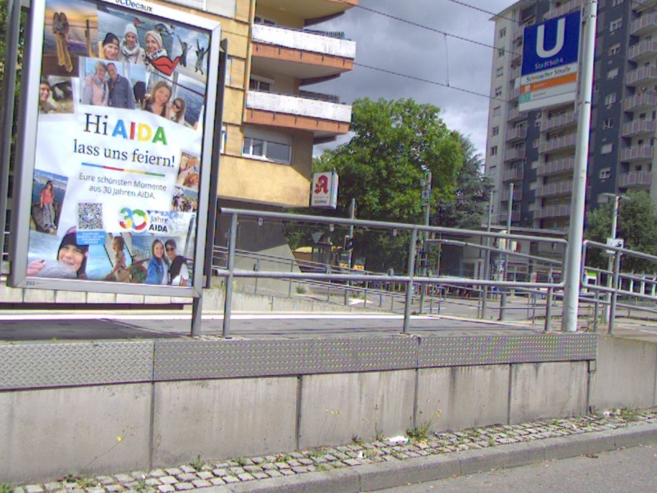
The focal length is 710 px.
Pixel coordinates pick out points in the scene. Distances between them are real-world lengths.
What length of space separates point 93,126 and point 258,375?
2043 millimetres

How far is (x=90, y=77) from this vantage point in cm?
441

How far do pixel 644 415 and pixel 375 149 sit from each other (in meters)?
34.6

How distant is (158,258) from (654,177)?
84.7 meters

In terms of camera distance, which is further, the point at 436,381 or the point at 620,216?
the point at 620,216

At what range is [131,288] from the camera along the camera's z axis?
4.54 meters

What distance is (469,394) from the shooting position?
652cm

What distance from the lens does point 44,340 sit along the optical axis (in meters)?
4.19

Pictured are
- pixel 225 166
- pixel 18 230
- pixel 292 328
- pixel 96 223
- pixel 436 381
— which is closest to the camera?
pixel 18 230

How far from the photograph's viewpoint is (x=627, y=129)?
3370 inches

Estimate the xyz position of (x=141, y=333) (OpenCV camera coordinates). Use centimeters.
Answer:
(-132, 59, 487)

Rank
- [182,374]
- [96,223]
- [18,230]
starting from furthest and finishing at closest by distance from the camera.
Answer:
[182,374] → [96,223] → [18,230]

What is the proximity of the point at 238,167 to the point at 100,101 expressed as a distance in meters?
26.2

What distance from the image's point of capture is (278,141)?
33.2 meters

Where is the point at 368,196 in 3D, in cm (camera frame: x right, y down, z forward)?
(202, -256, 3857)

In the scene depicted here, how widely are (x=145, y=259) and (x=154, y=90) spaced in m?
1.09

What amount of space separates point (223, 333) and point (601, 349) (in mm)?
4489

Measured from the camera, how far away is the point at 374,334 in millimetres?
5920

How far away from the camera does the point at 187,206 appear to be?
4813 millimetres

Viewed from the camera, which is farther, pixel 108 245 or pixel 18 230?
pixel 108 245

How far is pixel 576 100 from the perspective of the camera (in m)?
7.67

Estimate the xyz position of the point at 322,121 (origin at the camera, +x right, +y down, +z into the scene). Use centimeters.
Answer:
(-36, -526, 3159)

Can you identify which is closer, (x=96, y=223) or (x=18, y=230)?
(x=18, y=230)
